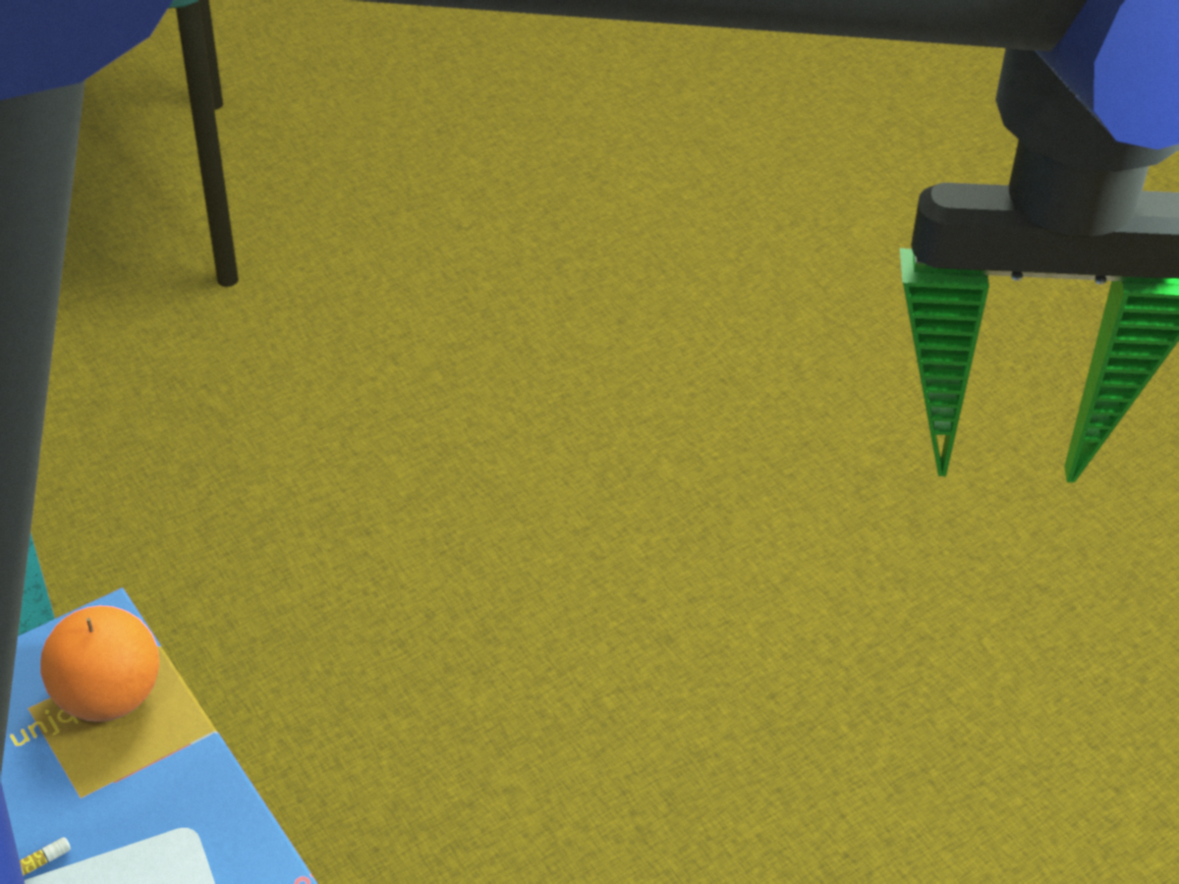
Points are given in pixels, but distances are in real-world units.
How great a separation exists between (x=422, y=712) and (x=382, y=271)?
2.326 ft

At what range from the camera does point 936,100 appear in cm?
283.6

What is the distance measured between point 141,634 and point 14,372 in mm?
478

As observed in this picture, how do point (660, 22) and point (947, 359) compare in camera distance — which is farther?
point (947, 359)

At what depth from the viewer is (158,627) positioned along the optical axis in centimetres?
213.8

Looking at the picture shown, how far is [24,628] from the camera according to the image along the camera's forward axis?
1.471 meters

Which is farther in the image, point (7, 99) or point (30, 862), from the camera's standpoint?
point (30, 862)

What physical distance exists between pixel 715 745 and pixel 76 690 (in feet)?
3.679

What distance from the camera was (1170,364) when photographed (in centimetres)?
246.7

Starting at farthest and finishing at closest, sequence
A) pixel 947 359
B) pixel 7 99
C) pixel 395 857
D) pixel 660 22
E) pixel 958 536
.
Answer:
pixel 958 536, pixel 395 857, pixel 947 359, pixel 660 22, pixel 7 99

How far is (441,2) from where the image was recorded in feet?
1.831

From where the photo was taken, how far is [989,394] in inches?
95.36

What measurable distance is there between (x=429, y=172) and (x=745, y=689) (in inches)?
37.66

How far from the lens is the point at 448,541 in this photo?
2234mm

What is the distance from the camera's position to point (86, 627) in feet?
3.384

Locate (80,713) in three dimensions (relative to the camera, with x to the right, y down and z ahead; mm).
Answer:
(-272, 145, 1032)

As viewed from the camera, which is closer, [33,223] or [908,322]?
[33,223]

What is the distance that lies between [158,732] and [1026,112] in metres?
0.592

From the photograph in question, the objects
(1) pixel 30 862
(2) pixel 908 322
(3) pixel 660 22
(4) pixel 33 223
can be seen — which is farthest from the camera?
(2) pixel 908 322

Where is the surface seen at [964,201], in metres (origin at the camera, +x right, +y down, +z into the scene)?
(0.150, -0.096, 0.774)

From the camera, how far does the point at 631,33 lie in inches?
115.37

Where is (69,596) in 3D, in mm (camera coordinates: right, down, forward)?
(-582, 173, 2164)

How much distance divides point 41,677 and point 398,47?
6.512 feet
